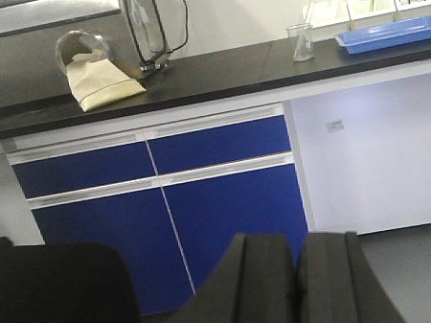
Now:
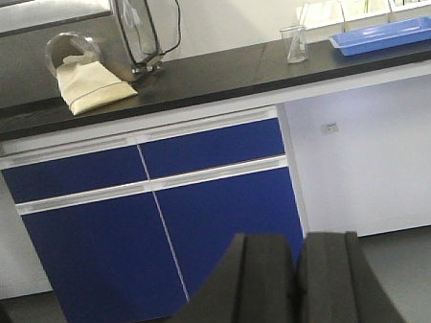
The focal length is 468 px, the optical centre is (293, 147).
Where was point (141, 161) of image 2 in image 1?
[149, 157]
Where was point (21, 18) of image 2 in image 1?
[32, 16]
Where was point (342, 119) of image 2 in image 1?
[348, 116]
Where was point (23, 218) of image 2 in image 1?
[33, 212]
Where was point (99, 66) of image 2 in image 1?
[108, 64]
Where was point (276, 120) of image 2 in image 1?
[282, 117]
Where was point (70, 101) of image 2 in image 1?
[80, 98]
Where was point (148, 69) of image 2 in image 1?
[156, 67]
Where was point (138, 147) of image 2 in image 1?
[146, 143]
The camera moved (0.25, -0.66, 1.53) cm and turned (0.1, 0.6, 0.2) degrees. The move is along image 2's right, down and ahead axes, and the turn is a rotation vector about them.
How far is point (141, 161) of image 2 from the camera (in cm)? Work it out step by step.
Match in image 1: (149, 157)
Lens distortion: small
With the camera's turn undone = (149, 157) rotated by (-0.1, -0.6, -0.2) degrees = (144, 158)
Disparity in x = 144 - 141 = 3 px, too small to triangulate
Depth by eye ~ 128.3 cm
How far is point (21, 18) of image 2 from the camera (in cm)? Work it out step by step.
Match in image 1: (32, 16)
Lens distortion: small
With the camera's turn undone = (32, 16) rotated by (-0.1, -0.6, -0.2) degrees = (25, 17)
Disparity in x = 25 - 21 = 4 px, too small to triangulate
Depth by eye ~ 128.1 cm
